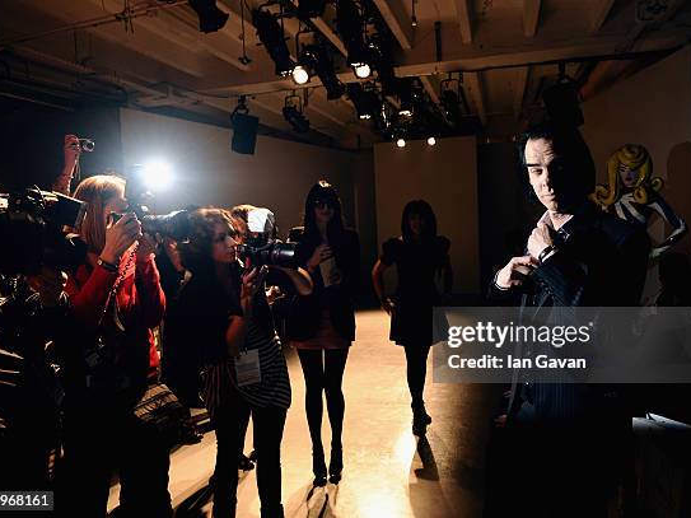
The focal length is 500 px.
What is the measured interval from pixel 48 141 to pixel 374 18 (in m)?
3.52

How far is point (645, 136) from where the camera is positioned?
496cm

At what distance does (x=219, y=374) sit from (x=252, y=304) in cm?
28

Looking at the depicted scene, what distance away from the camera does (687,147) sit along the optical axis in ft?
13.9

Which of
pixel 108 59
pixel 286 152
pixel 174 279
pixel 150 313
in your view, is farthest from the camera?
pixel 286 152

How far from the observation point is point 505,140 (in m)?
9.93

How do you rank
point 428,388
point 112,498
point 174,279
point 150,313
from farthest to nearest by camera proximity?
point 428,388 → point 174,279 → point 112,498 → point 150,313

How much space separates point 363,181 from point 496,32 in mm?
6403

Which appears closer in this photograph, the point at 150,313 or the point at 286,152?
the point at 150,313

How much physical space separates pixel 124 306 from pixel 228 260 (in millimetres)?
376

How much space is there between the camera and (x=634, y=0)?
4.11 m

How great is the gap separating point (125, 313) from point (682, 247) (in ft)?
14.8

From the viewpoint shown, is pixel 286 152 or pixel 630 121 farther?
pixel 286 152

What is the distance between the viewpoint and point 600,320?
1269 mm

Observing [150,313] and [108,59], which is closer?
[150,313]

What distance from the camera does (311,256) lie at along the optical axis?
2.45 meters

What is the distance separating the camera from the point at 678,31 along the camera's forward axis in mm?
4085

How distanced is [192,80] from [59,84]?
4.27ft

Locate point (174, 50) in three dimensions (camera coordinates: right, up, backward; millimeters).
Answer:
(-1757, 2155, -5220)

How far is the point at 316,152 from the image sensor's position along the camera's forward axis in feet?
31.2

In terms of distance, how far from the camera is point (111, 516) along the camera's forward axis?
2.33 meters

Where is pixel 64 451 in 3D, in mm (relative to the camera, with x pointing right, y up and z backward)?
(-879, -602, -1595)

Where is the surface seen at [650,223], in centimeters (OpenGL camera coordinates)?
(284, 33, -454)
